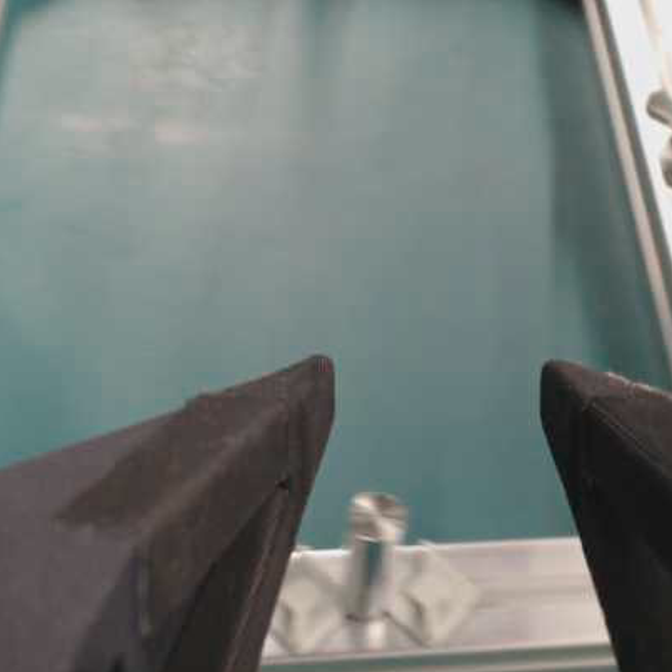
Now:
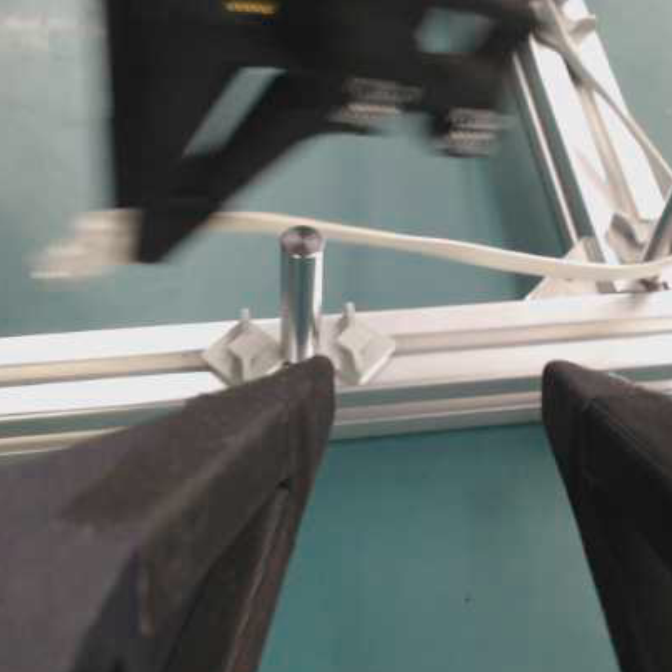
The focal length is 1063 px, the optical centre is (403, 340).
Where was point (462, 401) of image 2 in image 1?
[552, 658]
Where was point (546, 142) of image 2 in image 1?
[665, 302]
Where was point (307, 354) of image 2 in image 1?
[372, 608]
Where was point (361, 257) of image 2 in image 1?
[442, 439]
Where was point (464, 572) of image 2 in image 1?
out of view
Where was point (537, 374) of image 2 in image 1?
hidden
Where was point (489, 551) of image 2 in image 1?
out of view
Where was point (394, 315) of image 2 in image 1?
[477, 553]
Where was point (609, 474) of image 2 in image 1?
on the gripper
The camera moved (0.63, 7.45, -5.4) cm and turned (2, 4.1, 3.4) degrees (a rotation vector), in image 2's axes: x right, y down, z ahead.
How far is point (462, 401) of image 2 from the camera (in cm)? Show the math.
In image 1: (552, 658)
Lens distortion: small
With the camera's turn undone = (552, 658) rotated by (-2, -4.1, -3.4) degrees = (496, 689)
Shift in y = 689 - 401 = 288 px
Pixels from centre = 689 - 340 = 349 px
Depth = (focal length × move down - pixels from centre × move ahead) / shift = (1063 × 7.45 - 349 × (-5.4)) / 288 = (7919.35 - (-1884.6)) / 288 = 9803.95 / 288 = 34.0 cm
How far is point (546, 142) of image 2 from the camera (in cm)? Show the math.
In image 1: (665, 302)
Lens distortion: small
With the camera's turn undone = (665, 302) rotated by (-2, -4.1, -3.4) degrees = (584, 326)
Shift in y = 326 - 142 = 184 px
Pixels from centre = 326 - 340 = -14 px
Depth = (focal length × move down - pixels from centre × move ahead) / shift = (1063 × 7.45 - (-14) × (-5.4)) / 184 = (7919.35 - 75.6) / 184 = 7843.75 / 184 = 42.6 cm
